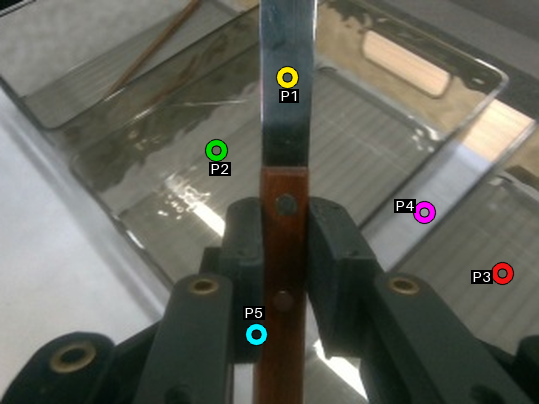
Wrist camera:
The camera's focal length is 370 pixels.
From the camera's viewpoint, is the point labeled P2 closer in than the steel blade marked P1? nope
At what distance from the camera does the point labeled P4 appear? 289 mm
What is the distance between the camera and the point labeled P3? 267 mm
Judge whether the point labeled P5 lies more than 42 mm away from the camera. yep
